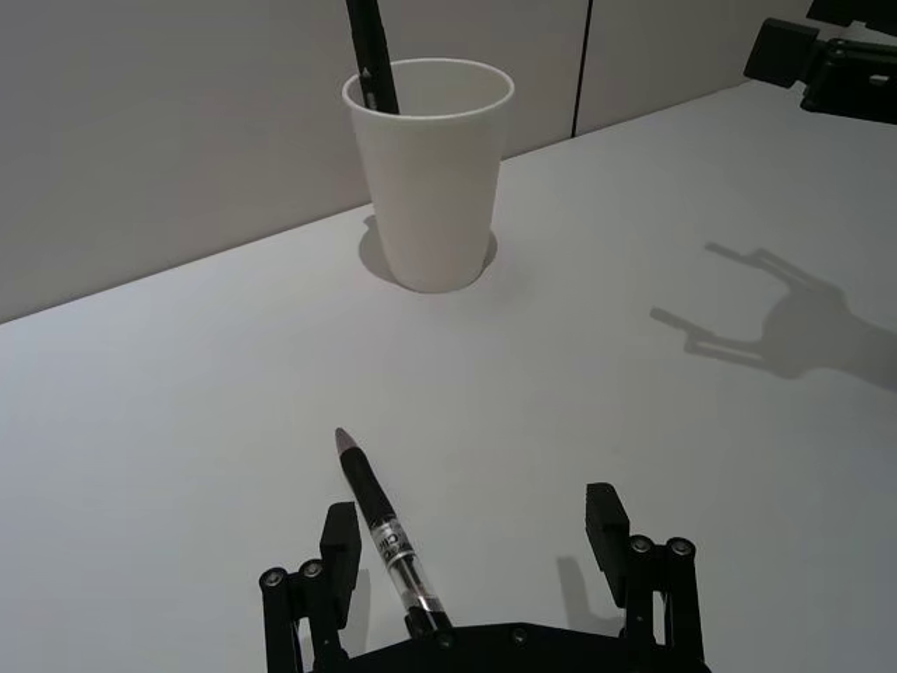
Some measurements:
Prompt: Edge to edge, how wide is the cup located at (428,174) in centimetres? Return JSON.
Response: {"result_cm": 7.4}

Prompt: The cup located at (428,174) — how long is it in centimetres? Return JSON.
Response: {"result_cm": 12.8}

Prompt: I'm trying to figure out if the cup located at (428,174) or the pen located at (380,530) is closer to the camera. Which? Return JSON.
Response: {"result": "pen"}

